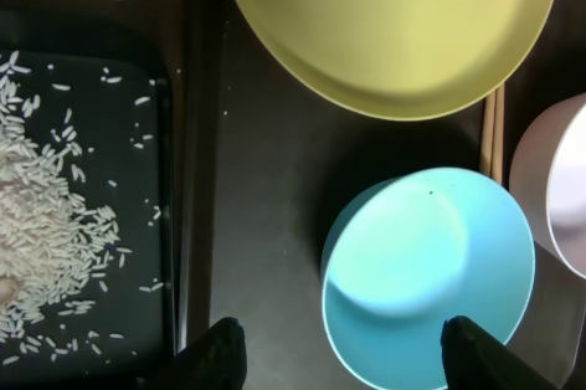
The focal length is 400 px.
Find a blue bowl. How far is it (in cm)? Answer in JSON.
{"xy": [425, 270], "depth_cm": 25.2}
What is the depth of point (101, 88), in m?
0.18
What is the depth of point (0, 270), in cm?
18.1
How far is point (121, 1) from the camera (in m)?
0.18
